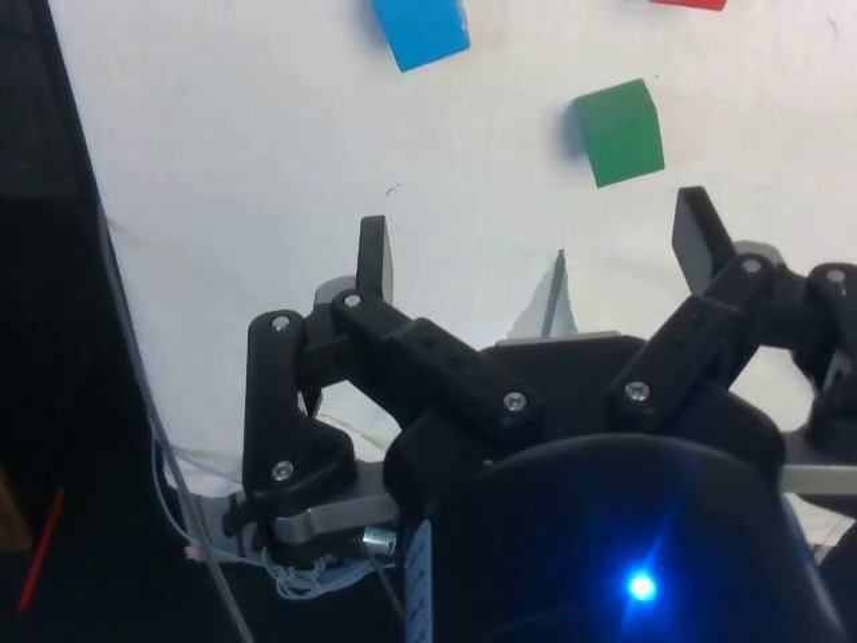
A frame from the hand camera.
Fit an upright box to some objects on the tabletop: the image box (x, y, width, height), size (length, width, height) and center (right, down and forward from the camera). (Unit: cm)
- green cube: [574, 79, 92, 109], [5.1, 5.0, 5.1], [13.8, -14.0, 59.7] cm

